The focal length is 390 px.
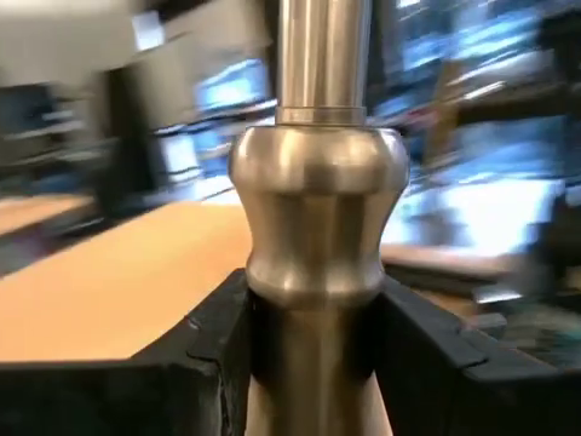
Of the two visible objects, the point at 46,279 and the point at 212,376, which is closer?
the point at 212,376

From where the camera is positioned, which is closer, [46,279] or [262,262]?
[262,262]

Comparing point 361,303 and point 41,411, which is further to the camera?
point 361,303

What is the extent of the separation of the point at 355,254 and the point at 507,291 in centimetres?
64.7

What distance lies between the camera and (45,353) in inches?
25.59

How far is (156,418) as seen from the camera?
0.132ft

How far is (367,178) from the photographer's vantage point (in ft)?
0.252

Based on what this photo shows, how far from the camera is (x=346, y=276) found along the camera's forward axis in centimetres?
8.3

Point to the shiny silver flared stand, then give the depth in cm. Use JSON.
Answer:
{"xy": [321, 207], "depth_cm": 7.7}

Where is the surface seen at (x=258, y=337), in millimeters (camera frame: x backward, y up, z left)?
(-89, -27, 7)

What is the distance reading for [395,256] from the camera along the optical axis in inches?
34.91

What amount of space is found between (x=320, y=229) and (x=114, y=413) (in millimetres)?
51

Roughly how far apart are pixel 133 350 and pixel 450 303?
1.756 ft

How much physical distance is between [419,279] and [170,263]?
55.7cm

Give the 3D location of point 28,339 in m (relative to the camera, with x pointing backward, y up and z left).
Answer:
(-0.702, -0.229, 0.494)

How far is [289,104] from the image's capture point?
0.081m

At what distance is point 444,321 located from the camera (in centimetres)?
7.5

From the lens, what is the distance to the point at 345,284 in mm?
82
